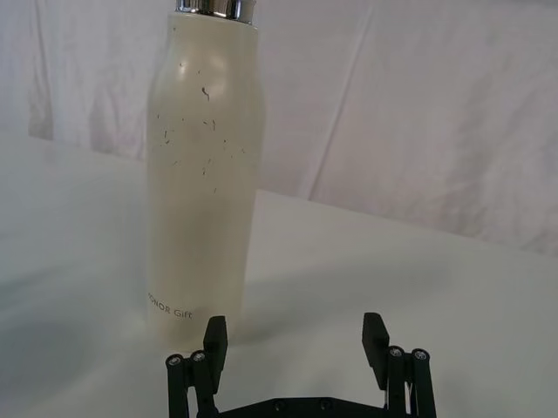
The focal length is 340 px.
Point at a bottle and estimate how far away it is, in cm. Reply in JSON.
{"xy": [206, 97], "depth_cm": 16.8}
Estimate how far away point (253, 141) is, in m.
0.193
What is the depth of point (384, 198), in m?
0.555
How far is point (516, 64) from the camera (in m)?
0.452
